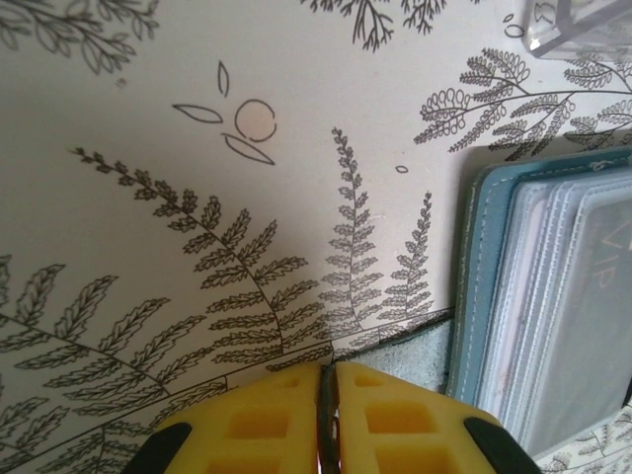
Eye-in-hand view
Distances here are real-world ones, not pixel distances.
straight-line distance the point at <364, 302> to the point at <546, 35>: 75 mm
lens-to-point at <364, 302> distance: 92 mm
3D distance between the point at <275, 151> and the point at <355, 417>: 48 mm
